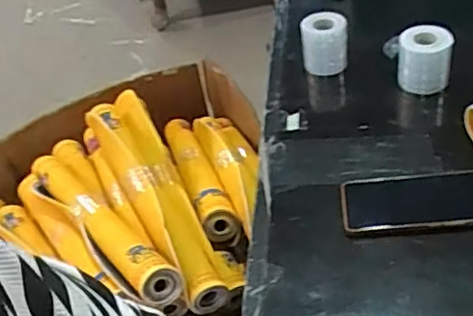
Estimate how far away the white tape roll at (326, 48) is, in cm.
84.1
